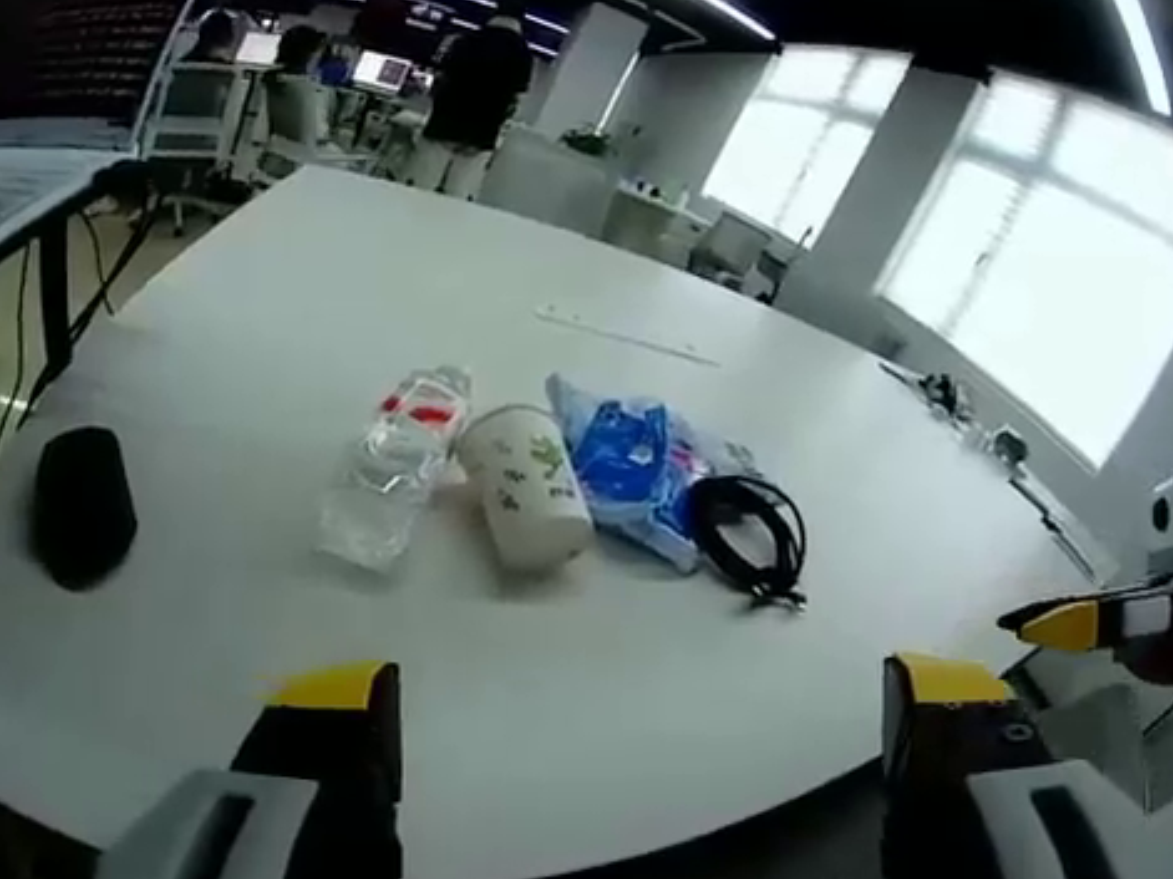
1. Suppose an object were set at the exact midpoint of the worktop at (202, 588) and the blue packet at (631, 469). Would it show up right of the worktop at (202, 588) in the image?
yes
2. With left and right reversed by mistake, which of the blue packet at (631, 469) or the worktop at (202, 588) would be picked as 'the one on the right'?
the worktop
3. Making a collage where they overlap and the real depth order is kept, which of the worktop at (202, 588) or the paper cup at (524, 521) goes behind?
the paper cup
